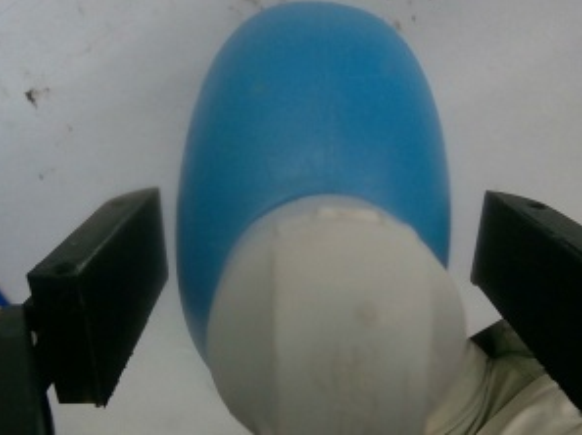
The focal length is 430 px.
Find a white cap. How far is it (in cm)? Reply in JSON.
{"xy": [338, 334], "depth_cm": 4.6}
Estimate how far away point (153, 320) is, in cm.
25.5
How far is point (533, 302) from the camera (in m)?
0.08
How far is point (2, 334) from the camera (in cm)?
6.3
